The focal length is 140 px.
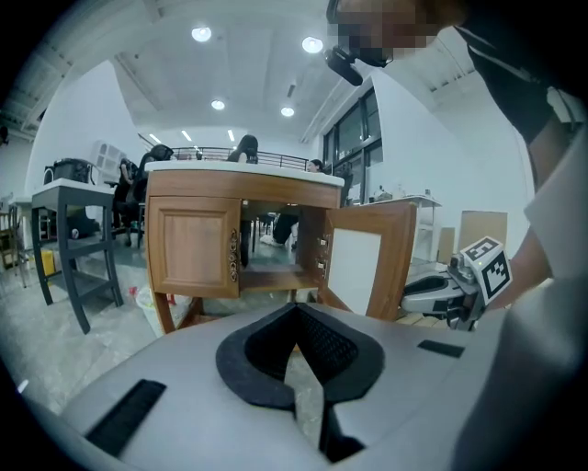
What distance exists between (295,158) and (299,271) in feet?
21.353

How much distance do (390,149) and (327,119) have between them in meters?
3.515

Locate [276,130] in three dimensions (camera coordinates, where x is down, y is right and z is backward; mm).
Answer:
(-4678, -887, -5440)

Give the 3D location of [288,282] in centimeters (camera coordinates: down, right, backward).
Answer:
(17.3, -2.6, -46.2)

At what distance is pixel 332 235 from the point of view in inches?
15.04

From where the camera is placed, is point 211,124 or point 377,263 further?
point 211,124

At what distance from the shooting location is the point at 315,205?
398 mm

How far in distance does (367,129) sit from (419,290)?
15.415ft

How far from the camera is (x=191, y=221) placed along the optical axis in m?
0.315

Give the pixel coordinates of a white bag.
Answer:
[148, 303]

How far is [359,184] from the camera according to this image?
3586 millimetres

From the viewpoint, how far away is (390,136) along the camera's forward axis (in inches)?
86.21

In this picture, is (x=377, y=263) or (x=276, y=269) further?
(x=276, y=269)

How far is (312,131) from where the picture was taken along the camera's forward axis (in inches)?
206.19

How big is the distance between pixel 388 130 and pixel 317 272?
3475 millimetres

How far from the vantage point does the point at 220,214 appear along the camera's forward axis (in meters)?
0.332

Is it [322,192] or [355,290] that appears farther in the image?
[322,192]

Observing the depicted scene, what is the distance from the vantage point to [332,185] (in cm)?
40.6

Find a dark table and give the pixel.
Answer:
(73, 230)
